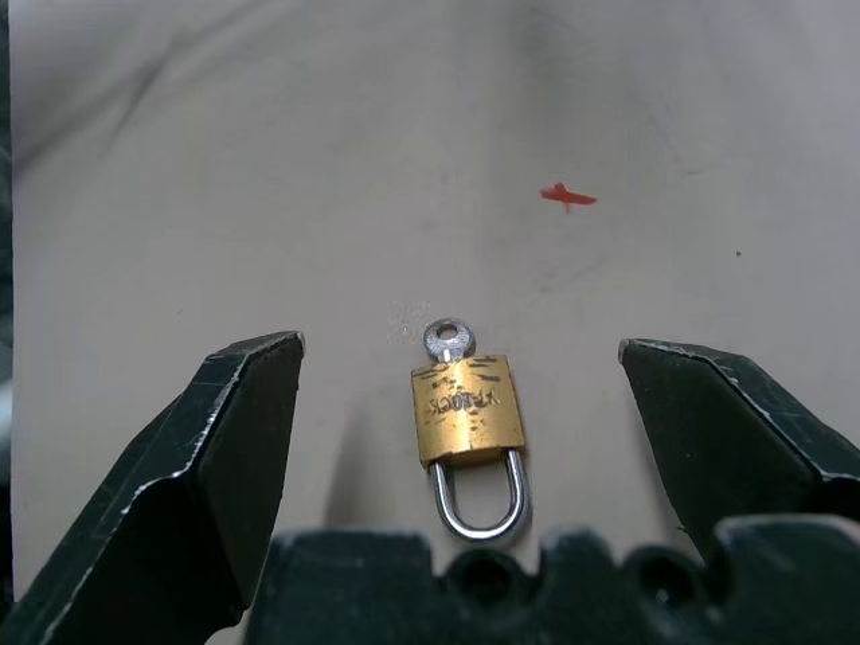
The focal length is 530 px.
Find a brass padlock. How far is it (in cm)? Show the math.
Location: (466, 413)
Edge pixels: (418, 434), (520, 424)
Size in the image = √((520 − 418)² + (434 − 424)²) = 102 px
Actual size ≈ 2.2 cm
Distance from the camera = focal length × actual size ÷ size in the image = 530 × 2.2 ÷ 102 = 11.4 cm
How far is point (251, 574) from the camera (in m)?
0.071
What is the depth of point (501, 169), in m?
0.165
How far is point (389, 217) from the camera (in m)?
0.161
